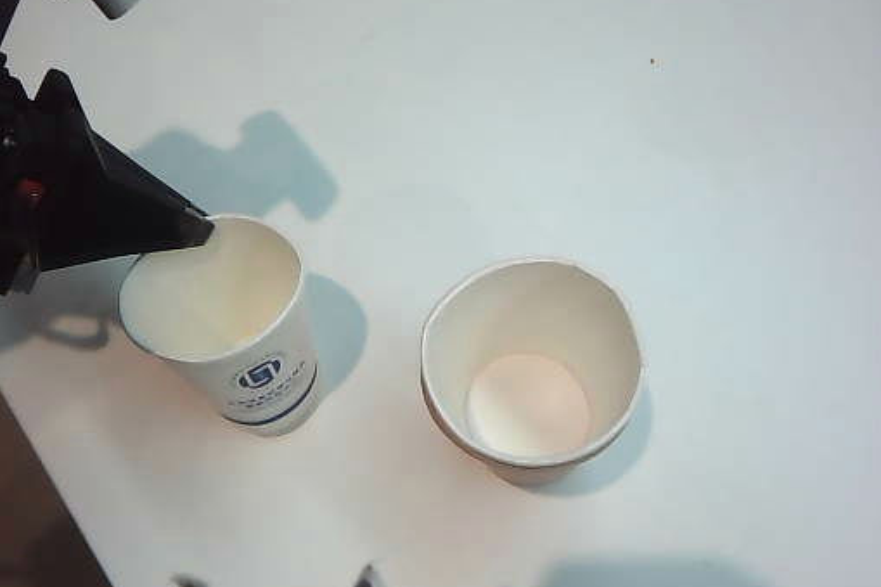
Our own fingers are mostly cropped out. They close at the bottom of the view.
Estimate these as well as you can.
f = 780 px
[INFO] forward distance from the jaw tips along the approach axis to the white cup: 23.0cm
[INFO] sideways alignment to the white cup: 5.4cm left
